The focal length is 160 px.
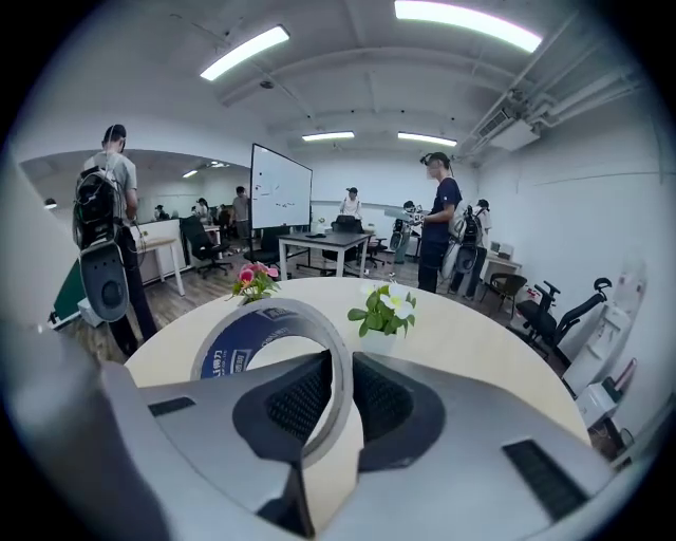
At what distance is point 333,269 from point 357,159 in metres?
3.723

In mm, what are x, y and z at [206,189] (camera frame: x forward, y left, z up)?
(4706, 5243, 3294)

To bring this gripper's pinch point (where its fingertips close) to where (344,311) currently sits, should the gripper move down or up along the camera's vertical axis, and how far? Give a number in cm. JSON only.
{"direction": "down", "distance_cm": 5.6}

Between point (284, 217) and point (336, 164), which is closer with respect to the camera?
point (284, 217)

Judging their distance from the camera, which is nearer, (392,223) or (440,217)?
(440,217)

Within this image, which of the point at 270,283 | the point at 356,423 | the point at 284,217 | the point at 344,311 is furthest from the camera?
the point at 284,217

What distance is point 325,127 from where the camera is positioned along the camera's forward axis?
10.743 feet

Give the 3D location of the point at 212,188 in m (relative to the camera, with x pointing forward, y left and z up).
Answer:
(4.626, 4.816, 3.214)

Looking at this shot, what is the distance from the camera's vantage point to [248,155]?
10.260 ft

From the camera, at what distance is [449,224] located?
1325mm

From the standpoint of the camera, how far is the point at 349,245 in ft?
5.310

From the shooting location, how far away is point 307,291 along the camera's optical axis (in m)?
0.573

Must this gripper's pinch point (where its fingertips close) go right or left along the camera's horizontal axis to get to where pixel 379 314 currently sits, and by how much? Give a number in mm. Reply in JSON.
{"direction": "right", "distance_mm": 72}

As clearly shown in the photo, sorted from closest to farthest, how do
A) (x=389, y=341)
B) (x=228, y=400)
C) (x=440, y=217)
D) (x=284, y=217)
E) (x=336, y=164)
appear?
(x=228, y=400) → (x=389, y=341) → (x=440, y=217) → (x=284, y=217) → (x=336, y=164)

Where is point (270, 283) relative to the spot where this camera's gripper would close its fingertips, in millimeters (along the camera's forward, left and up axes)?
(236, 152, 32)

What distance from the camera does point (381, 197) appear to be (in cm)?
440.1

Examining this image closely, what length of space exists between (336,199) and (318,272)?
294.0 cm

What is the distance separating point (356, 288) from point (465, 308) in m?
0.432

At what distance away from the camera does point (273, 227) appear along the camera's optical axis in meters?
1.853

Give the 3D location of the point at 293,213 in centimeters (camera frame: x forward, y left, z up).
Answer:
(216.0, 69.3, 86.5)

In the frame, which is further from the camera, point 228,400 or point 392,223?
point 392,223

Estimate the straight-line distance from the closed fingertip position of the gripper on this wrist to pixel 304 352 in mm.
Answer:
236

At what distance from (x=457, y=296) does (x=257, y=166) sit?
3.484 m

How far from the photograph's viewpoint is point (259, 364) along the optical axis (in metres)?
0.261

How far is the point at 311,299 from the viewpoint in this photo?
20.26 inches

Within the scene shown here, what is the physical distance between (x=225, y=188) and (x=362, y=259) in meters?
5.532

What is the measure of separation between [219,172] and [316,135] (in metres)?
4.104
